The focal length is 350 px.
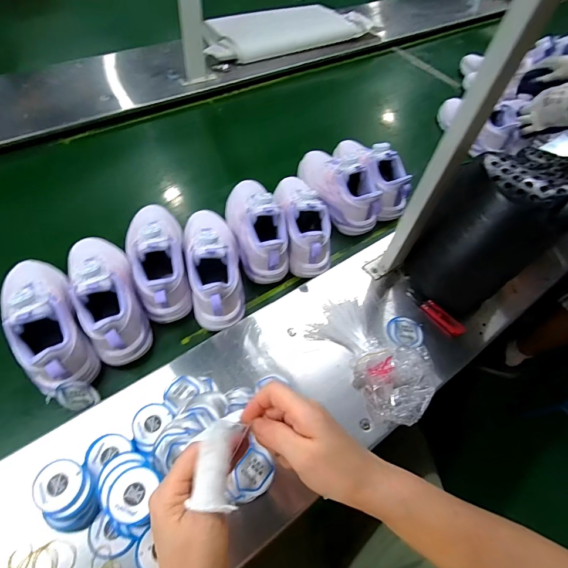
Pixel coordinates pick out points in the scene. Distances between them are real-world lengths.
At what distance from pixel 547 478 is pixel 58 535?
154.1 cm

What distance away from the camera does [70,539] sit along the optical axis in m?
0.354

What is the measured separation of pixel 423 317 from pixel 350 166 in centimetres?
28.1

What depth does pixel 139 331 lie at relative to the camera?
481 mm

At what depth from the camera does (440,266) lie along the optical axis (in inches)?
21.51

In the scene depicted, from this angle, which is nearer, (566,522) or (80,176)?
(80,176)

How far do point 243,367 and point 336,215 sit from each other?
0.331 meters

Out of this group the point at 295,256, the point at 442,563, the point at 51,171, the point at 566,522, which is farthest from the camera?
the point at 566,522

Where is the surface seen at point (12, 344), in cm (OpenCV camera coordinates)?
(-31.7, 7.0, 41.1)

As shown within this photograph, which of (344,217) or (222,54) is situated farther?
(222,54)

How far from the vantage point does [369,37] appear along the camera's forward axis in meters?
1.102

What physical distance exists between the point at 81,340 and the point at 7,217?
0.392m

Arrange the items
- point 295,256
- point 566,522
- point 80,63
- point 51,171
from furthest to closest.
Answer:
point 566,522, point 80,63, point 51,171, point 295,256

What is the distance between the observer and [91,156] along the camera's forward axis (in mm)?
730

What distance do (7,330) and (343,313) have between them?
1.399 ft

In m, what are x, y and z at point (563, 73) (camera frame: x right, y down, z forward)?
(0.600, -0.453, 0.757)

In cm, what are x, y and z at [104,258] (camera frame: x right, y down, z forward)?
(-26.1, -3.7, 51.0)

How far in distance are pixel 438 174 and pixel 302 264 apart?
0.772 feet

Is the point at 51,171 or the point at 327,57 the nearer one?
the point at 51,171

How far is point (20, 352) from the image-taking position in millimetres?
413

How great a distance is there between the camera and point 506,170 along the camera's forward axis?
17.83 inches

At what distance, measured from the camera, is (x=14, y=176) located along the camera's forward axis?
2.218 feet

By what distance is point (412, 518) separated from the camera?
0.889 ft
